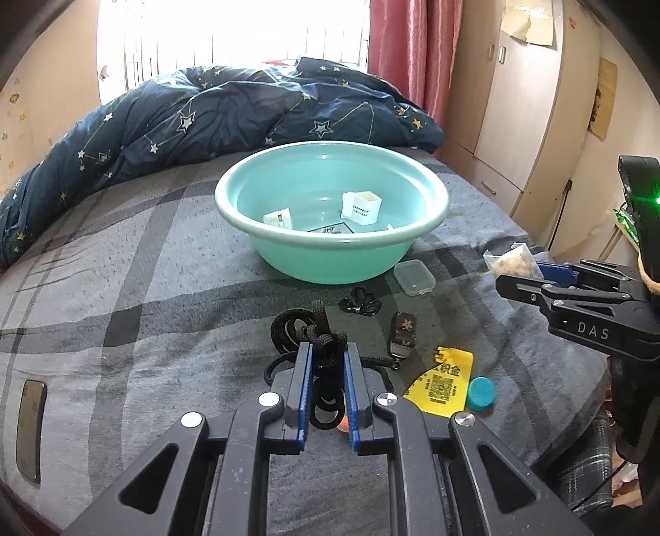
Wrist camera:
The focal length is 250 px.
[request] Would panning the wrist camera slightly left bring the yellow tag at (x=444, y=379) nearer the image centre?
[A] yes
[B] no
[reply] [B]
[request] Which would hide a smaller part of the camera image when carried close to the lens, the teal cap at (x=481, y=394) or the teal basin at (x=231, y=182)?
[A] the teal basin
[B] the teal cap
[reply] [B]
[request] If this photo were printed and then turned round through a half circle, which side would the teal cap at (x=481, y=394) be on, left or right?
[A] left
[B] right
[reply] [A]
